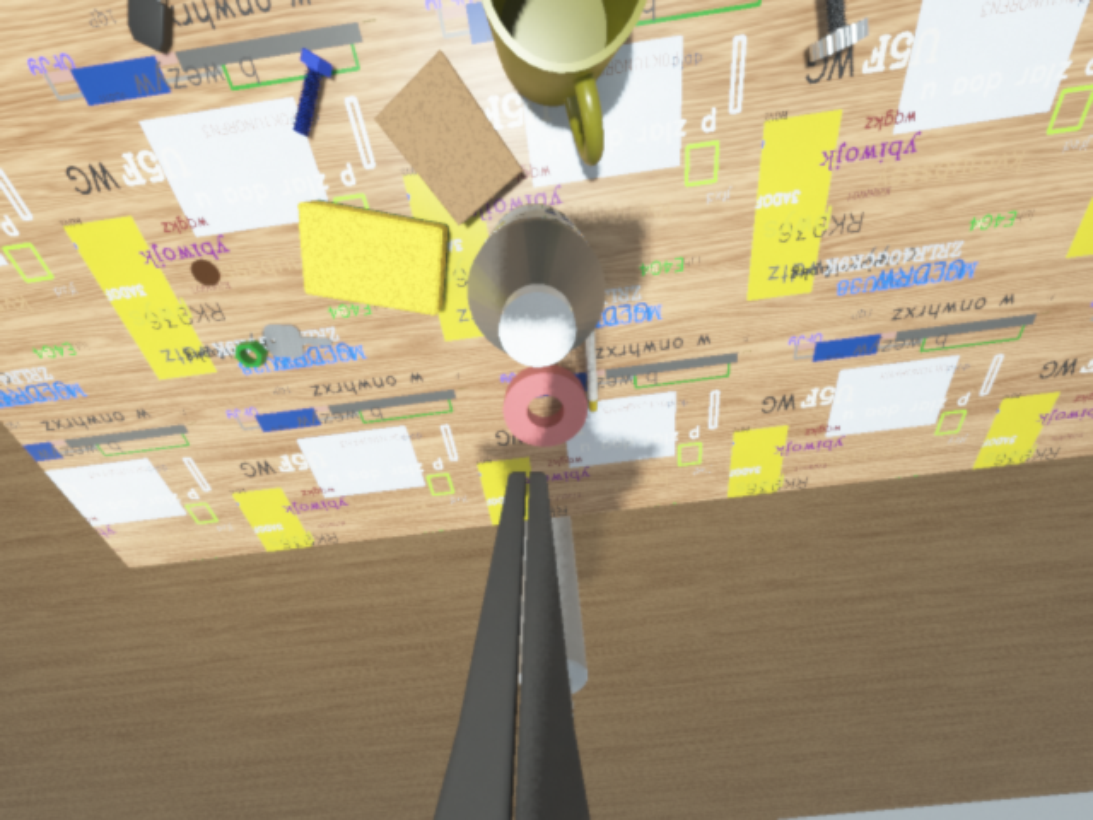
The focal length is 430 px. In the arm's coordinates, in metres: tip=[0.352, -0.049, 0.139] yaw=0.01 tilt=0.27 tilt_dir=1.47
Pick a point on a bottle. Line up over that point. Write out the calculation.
Bottle: at (537, 306)
Going straight down, the gripper lands at: (529, 356)
Error right in the picture: about 0.003 m
Error up in the picture: about 0.038 m
Picture right, in the arm's axes = (cos(yaw), sin(yaw)) = (cos(0.01), sin(0.01)) = (1.000, 0.010)
Picture up, in the arm's axes = (-sin(yaw), cos(yaw)) = (-0.010, 1.000)
Move = error right * picture right + error up * picture up = 0.003 * (1.000, 0.010) + 0.038 * (-0.010, 1.000) = (0.003, 0.038) m
Goal = tip + move = (0.352, -0.049) + (0.003, 0.038) = (0.355, -0.011) m
Length of the move = sqrt(0.003^2 + 0.038^2) = 0.038 m
Lined up before moving (within 0.02 m)? 0.038 >= 0.02, so no
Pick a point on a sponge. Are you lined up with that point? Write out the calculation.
Sponge: at (373, 257)
Going straight down, the gripper lands at: (529, 356)
Error right in the picture: about -0.106 m
Error up in the picture: about 0.031 m
Picture right, in the arm's axes = (cos(yaw), sin(yaw)) = (cos(0.01), sin(0.01)) = (1.000, 0.010)
Picture up, in the arm's axes = (-sin(yaw), cos(yaw)) = (-0.010, 1.000)
Move = error right * picture right + error up * picture up = -0.106 * (1.000, 0.010) + 0.031 * (-0.010, 1.000) = (-0.106, 0.030) m
Goal = tip + move = (0.352, -0.049) + (-0.106, 0.030) = (0.246, -0.019) m
Length of the move = sqrt((-0.106)^2 + 0.030^2) = 0.110 m
Lined up (within 0.02 m)? 0.110 >= 0.02, so no
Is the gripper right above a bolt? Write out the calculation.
Bolt: at (309, 89)
Going straight down, the gripper lands at: (529, 356)
Error right in the picture: about -0.132 m
Error up in the picture: about 0.125 m
Picture right, in the arm's axes = (cos(yaw), sin(yaw)) = (cos(0.01), sin(0.01)) = (1.000, 0.010)
Picture up, in the arm's axes = (-sin(yaw), cos(yaw)) = (-0.010, 1.000)
Move = error right * picture right + error up * picture up = -0.132 * (1.000, 0.010) + 0.125 * (-0.010, 1.000) = (-0.133, 0.124) m
Goal = tip + move = (0.352, -0.049) + (-0.133, 0.124) = (0.219, 0.075) m
Length of the move = sqrt((-0.133)^2 + 0.124^2) = 0.182 m
Lined up (within 0.02 m)? 0.182 >= 0.02, so no
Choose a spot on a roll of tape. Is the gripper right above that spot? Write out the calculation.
Roll of tape: at (550, 424)
Going straight down, the gripper lands at: (529, 356)
Error right in the picture: about 0.016 m
Error up in the picture: about -0.110 m
Picture right, in the arm's axes = (cos(yaw), sin(yaw)) = (cos(0.01), sin(0.01)) = (1.000, 0.010)
Picture up, in the arm's axes = (-sin(yaw), cos(yaw)) = (-0.010, 1.000)
Move = error right * picture right + error up * picture up = 0.016 * (1.000, 0.010) + (-0.110) * (-0.010, 1.000) = (0.017, -0.110) m
Goal = tip + move = (0.352, -0.049) + (0.017, -0.110) = (0.369, -0.159) m
Length of the move = sqrt(0.017^2 + (-0.110)^2) = 0.111 m
Lined up (within 0.02 m)? 0.111 >= 0.02, so no
